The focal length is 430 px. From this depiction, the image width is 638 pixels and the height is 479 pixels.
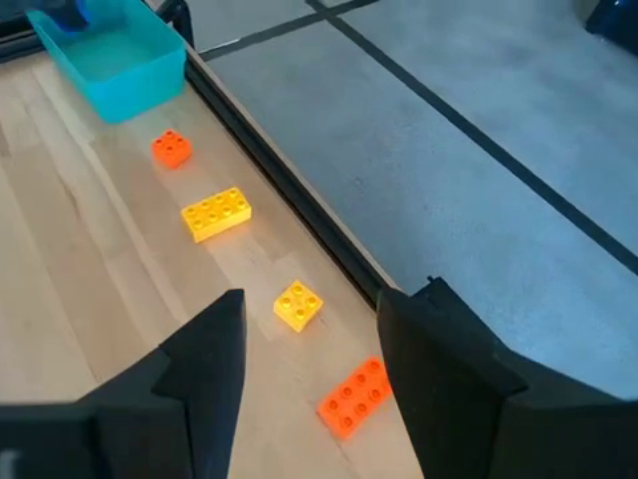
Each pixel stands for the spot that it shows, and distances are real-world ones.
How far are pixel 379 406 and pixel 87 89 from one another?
437 millimetres

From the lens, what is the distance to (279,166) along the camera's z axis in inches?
19.14

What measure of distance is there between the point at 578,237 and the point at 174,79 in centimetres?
149.5

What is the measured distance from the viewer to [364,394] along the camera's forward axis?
36.3 centimetres

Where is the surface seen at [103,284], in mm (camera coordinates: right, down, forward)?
(-206, 42, 395)

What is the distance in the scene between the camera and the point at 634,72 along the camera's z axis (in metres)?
2.12

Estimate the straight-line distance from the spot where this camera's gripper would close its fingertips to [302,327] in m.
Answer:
0.30

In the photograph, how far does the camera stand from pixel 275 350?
0.39 meters

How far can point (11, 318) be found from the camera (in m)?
0.36

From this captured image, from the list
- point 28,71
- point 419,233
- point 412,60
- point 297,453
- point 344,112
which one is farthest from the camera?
point 412,60

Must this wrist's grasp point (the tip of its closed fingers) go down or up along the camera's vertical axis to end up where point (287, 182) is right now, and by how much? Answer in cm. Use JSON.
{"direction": "up", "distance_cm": 8.0}

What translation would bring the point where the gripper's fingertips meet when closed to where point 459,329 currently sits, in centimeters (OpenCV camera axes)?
(2.6, -0.2, -2.6)

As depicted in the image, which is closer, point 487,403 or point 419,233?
point 487,403

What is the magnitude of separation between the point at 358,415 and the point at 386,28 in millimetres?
2082

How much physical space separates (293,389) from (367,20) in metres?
2.10

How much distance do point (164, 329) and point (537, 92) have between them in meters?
2.03

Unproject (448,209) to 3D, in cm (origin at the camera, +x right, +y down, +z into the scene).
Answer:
(44.1, -10.3, 153.8)

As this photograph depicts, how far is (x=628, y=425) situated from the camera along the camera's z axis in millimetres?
44

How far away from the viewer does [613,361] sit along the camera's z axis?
52.44 inches

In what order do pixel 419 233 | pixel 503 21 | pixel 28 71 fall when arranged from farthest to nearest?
pixel 503 21 → pixel 419 233 → pixel 28 71

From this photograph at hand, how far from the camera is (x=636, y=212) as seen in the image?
1.65 metres

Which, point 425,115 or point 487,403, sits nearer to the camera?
point 487,403

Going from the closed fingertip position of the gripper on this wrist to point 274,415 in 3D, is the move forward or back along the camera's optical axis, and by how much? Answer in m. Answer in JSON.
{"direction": "forward", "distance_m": 0.250}

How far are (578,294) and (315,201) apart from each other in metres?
1.28

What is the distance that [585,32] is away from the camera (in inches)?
88.67

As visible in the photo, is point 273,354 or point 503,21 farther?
point 503,21

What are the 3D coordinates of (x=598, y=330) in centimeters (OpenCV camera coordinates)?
(83.7, 27.4, 137.7)
